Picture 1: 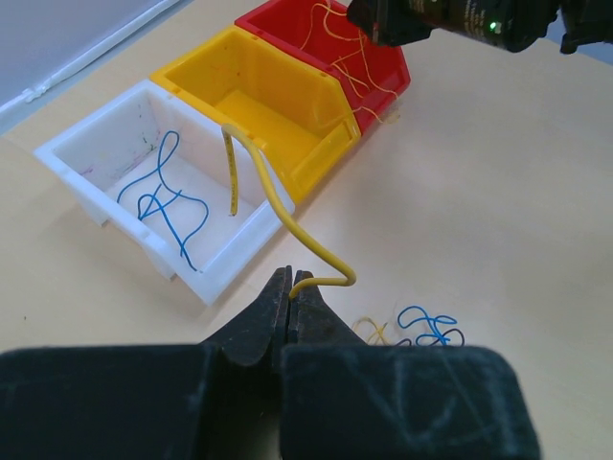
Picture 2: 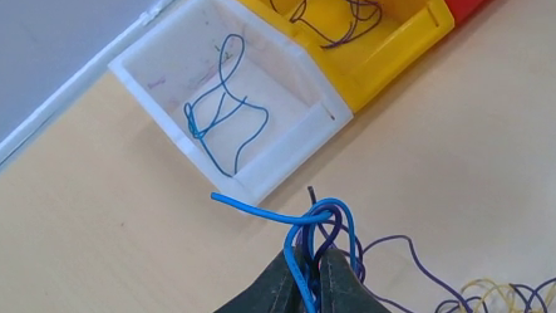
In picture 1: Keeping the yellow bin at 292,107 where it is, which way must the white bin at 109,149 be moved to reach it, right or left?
right
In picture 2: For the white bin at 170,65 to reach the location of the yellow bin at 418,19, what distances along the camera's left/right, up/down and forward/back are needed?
right 22.0 cm, up 2.6 cm and back 4.6 cm
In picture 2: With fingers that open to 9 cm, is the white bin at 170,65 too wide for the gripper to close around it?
yep
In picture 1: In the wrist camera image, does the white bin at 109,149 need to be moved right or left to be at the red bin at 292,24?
right
